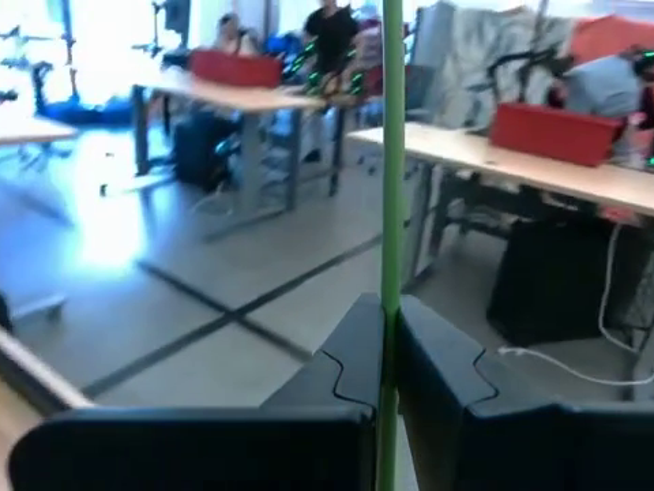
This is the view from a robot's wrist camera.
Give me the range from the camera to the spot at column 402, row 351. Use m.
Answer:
0.09 metres
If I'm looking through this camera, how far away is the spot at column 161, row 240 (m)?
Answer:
2.79 metres
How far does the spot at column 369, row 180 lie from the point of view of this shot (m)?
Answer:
4.36 metres
